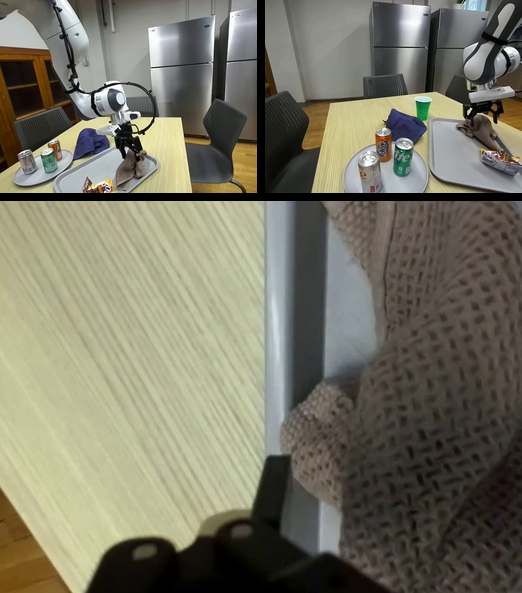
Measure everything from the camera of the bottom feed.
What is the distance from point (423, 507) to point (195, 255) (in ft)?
0.499

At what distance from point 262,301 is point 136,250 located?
2.38 inches

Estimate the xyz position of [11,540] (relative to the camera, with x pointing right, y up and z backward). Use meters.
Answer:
(-0.606, -0.354, -1.437)

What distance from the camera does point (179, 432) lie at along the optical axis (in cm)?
26.7

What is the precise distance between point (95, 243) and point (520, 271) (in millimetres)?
186

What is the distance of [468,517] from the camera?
0.479 feet

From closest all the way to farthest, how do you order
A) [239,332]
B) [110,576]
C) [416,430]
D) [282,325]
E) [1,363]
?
[110,576], [416,430], [282,325], [239,332], [1,363]

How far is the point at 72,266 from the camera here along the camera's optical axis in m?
0.264

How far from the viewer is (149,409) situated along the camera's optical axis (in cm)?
26.9

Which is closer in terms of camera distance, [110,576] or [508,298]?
[110,576]

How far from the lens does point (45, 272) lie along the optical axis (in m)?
0.270

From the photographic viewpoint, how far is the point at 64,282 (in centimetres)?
26.8

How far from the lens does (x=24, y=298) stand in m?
0.279

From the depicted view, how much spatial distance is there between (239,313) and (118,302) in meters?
0.059

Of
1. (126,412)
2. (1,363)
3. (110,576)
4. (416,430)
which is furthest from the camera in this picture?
(1,363)

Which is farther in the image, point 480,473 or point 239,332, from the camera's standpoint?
point 239,332

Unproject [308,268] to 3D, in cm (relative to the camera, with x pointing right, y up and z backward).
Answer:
(1.9, 4.9, -21.2)

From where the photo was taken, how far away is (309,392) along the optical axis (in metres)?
0.227

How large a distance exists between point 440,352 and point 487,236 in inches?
1.42

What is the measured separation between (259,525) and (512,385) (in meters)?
0.075

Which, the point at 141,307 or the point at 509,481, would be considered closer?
the point at 509,481

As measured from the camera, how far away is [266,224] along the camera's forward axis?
0.207m

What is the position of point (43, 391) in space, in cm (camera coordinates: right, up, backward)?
(-10.6, 0.3, -29.0)
